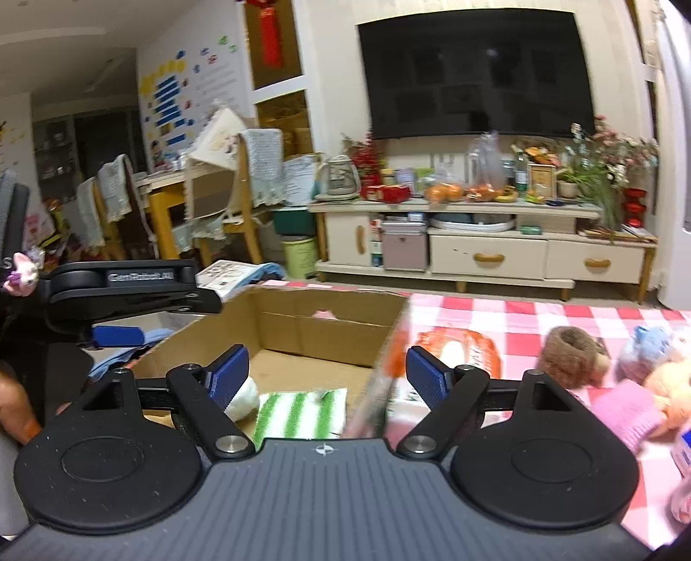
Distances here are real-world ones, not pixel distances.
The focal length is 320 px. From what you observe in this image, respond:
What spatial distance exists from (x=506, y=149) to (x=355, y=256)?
913mm

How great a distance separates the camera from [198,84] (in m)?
1.947

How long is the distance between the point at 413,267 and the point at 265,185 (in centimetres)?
84.5

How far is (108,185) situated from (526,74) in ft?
7.061

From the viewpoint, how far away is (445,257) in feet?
4.376

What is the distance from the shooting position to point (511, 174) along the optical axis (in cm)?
125.6

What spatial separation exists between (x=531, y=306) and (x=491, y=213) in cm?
91.9

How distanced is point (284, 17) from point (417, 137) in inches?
43.71

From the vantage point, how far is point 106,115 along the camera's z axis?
9.531 feet

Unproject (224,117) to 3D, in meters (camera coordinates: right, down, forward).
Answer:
(-0.525, -0.772, 1.434)

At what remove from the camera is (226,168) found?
1.494 metres

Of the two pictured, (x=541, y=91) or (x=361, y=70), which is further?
(x=361, y=70)

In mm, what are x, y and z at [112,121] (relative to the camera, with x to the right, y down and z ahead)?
(-2667, -1848, 2998)

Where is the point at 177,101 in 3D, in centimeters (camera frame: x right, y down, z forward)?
(-120.4, -134.3, 209.9)

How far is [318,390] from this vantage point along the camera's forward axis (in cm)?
34.5

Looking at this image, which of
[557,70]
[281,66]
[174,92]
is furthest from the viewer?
[174,92]

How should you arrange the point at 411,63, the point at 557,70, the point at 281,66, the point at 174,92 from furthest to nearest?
1. the point at 174,92
2. the point at 281,66
3. the point at 411,63
4. the point at 557,70

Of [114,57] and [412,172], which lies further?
[114,57]

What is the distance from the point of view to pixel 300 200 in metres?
1.775

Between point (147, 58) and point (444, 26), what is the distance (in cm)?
251.2

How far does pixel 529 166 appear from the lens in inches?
45.58

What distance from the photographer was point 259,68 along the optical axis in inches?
66.59

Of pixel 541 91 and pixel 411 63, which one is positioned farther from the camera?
pixel 411 63
